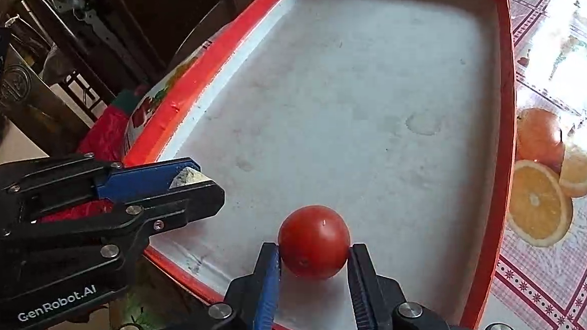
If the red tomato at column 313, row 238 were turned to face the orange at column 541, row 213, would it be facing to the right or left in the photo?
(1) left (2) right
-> (2)
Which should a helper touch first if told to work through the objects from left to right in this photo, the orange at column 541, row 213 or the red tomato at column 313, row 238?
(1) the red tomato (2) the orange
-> (1)
